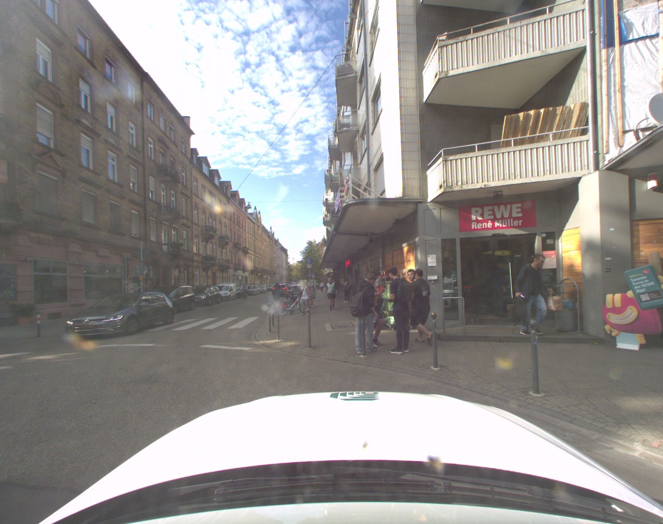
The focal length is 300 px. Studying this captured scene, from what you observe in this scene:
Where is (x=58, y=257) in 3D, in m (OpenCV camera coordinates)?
(-14.36, -0.17, 16.79)

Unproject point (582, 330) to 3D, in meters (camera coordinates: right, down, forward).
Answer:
(5.54, 1.49, 6.15)

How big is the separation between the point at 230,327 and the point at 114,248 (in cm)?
1508

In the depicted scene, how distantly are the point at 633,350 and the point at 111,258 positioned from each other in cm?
2593

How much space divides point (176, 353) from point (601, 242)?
9578 millimetres

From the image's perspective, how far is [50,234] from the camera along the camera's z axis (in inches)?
641

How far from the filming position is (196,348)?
303 inches

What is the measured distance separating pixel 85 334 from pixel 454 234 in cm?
1159

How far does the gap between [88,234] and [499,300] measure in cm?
2235

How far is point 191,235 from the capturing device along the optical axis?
3461cm

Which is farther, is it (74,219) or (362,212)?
(74,219)

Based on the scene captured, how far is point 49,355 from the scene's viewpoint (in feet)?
24.8

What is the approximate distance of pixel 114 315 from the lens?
10.1 meters

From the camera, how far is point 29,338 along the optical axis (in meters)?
10.8

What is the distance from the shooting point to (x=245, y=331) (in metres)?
10.2

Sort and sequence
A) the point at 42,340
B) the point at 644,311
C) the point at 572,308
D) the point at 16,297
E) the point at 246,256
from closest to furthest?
the point at 644,311 < the point at 572,308 < the point at 42,340 < the point at 16,297 < the point at 246,256

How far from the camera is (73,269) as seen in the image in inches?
691

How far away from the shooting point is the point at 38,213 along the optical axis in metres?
15.6

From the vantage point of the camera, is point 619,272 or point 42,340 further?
point 42,340

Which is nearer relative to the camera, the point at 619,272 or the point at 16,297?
the point at 619,272

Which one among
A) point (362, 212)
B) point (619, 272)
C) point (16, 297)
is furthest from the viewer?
point (16, 297)

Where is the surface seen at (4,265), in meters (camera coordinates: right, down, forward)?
(-14.44, 0.18, 14.19)

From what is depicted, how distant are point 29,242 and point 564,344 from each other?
69.9 ft
